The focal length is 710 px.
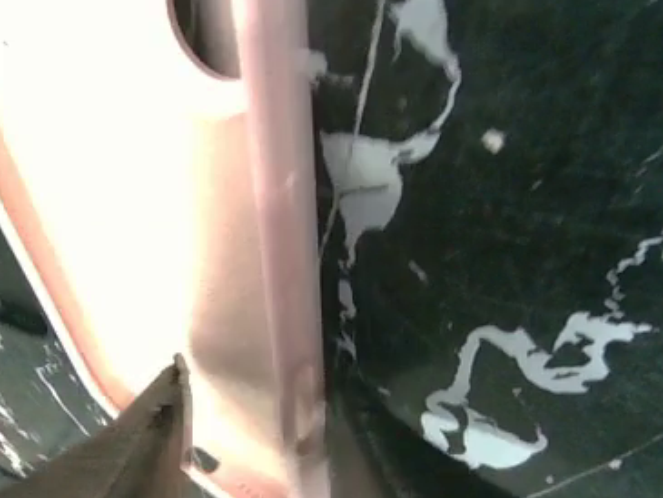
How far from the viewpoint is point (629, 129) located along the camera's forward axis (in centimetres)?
8.8

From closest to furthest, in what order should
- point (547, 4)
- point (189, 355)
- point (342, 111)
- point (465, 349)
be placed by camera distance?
point (547, 4) → point (342, 111) → point (465, 349) → point (189, 355)

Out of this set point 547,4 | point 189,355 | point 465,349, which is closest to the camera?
point 547,4

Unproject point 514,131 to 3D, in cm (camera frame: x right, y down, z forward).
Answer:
(2.3, -1.5, 9.5)

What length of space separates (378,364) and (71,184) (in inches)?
2.84

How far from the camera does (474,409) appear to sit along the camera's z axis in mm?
136

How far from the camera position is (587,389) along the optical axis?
11.9 cm

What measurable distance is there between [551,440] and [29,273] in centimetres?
12.2

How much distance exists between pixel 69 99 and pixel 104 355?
0.084 m

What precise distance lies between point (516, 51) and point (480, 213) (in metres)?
0.026

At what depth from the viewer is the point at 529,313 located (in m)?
0.114

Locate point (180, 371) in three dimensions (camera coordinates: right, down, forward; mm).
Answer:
(-30, 24, 138)

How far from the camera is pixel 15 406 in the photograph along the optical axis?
279 millimetres

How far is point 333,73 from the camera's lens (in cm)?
10.2

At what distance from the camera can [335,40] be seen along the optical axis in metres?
0.099

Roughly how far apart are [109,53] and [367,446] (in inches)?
2.85

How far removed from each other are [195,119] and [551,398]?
0.076 meters

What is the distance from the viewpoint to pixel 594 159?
0.092m

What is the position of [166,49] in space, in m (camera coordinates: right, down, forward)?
(-0.025, -0.029, 0.105)

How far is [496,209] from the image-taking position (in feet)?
0.342

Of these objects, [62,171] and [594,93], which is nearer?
[594,93]

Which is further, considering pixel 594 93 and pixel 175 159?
pixel 175 159

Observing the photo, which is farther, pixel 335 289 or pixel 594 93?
pixel 335 289
